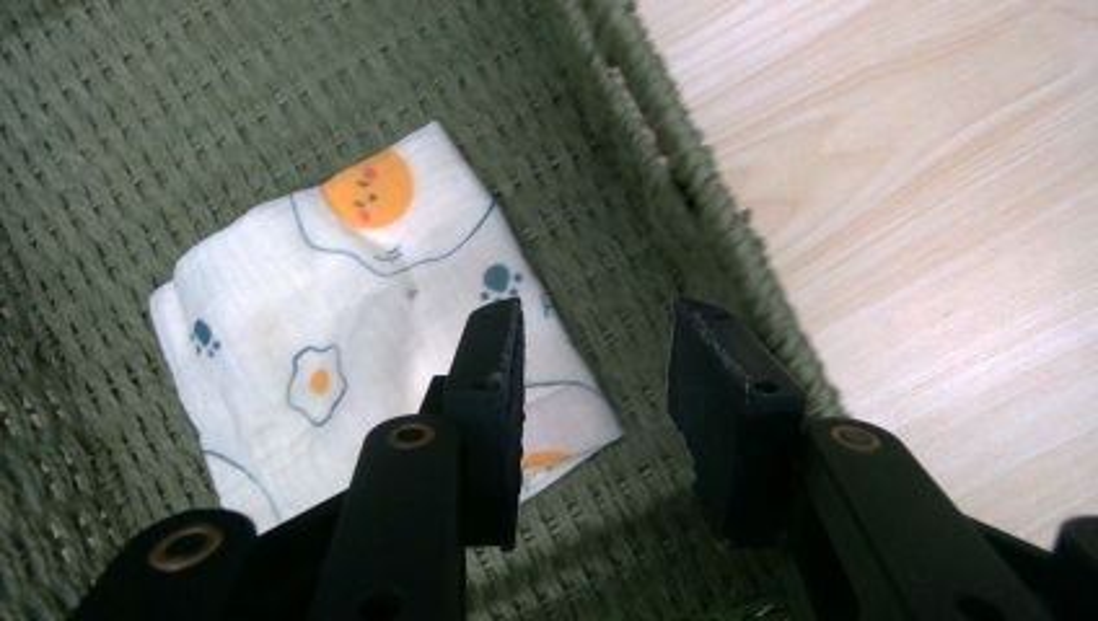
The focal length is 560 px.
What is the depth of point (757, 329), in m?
0.093
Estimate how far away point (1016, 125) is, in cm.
21.4
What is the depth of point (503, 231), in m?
0.215
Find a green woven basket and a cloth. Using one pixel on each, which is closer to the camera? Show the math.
Green woven basket: pixel (187, 109), depth ≈ 23.9 cm
Cloth: pixel (314, 304), depth ≈ 21.0 cm
Depths: 21.0 < 23.9
Closer: cloth
